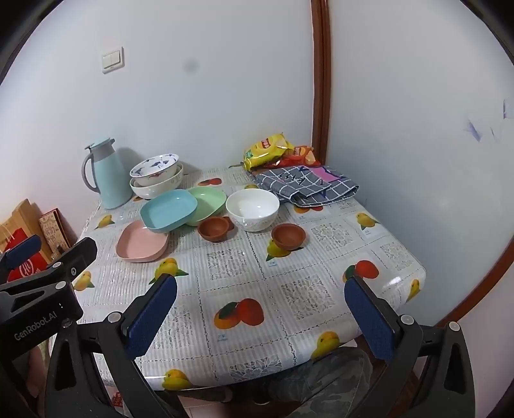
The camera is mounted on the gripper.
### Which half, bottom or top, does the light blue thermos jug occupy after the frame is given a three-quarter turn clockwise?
bottom

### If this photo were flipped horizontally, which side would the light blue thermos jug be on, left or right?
right

